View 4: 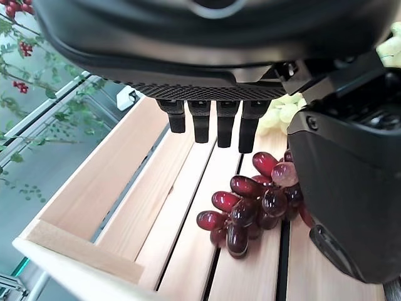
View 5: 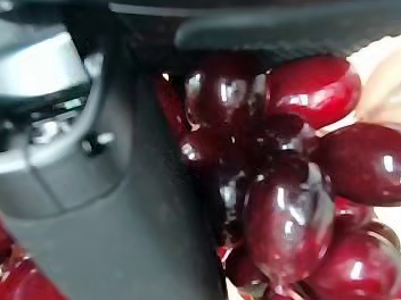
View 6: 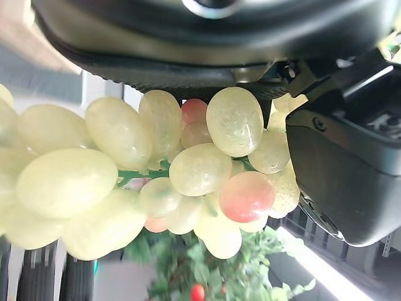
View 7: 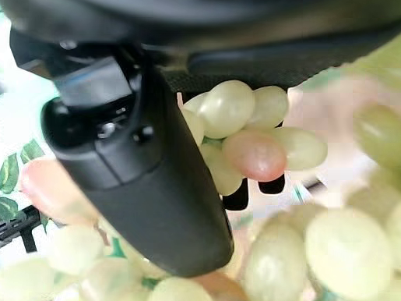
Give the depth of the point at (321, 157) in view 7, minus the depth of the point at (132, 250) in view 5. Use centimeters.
5.0 cm
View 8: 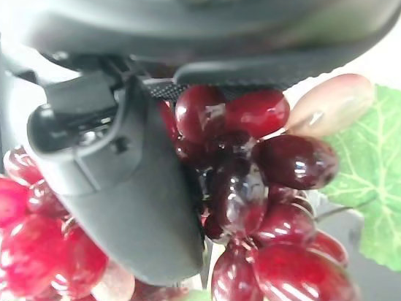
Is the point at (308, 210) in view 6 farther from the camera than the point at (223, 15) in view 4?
yes
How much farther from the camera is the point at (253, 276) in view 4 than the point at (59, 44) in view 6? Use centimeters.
12.1 cm
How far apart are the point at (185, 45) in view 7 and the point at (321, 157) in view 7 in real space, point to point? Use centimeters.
9.0 cm
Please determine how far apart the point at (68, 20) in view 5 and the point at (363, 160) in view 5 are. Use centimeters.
7.0 cm
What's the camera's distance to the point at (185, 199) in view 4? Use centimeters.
27.6 cm
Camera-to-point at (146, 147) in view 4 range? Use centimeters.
30.8 cm
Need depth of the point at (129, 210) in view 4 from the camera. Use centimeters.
27.0 cm
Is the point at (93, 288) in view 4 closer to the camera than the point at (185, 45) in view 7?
no
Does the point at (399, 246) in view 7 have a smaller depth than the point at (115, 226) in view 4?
yes
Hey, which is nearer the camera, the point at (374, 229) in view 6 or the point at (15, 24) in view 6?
the point at (374, 229) in view 6
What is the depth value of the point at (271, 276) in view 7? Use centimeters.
7.9 cm
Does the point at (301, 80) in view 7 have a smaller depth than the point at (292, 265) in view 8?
no
